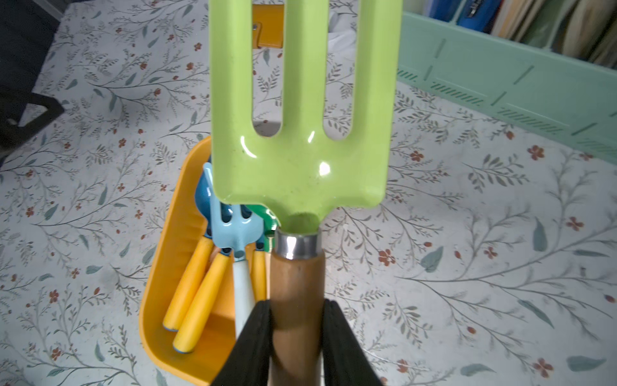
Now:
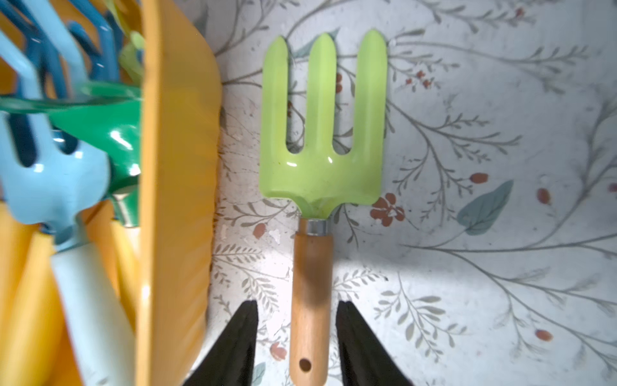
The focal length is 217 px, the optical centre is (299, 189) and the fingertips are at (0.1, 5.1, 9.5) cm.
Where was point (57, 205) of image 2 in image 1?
[234, 241]
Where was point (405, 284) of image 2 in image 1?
[398, 299]
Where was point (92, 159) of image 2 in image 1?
[255, 221]
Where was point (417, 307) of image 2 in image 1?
[405, 312]
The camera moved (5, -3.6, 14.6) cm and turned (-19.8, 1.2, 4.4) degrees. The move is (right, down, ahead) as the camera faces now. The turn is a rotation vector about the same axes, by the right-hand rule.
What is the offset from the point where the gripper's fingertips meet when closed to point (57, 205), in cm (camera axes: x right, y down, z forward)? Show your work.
Same point in image 1: (234, 241)
Lens distortion: small
Without the rotation = (234, 241) rotated by (19.8, -1.2, -4.4) degrees = (232, 170)
Disparity in x = 232 - 57 = 175 px
Pixels from centre = 232 - 299 = -67 px
Depth = (focal length × move right - pixels from centre × move ahead) / disparity = (217 × 5 - (-67) × 14.6) / 175 = (1085 - (-978.2)) / 175 = 2063.2 / 175 = 11.8 cm
Right of the camera ≈ -13.3 cm
Down from the camera ≈ 0.8 cm
Offset = (right, down, depth) - fingertips = (-13.3, 0.8, 11.8) - (0.1, 5.1, 9.5) = (-13.4, -4.3, 2.3) cm
Between the fingers? no
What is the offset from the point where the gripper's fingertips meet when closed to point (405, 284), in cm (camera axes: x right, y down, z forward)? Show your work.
Same point in image 1: (398, 299)
Lens distortion: small, but non-square pixels can throw off triangulation
Estimated depth ≈ 13.1 cm
Right of the camera ≈ 6.4 cm
Down from the camera ≈ 5.4 cm
Offset = (right, down, depth) - fingertips = (6.4, 5.4, 13.1) - (0.1, 5.1, 9.5) = (6.3, 0.3, 3.6) cm
Between the fingers? no
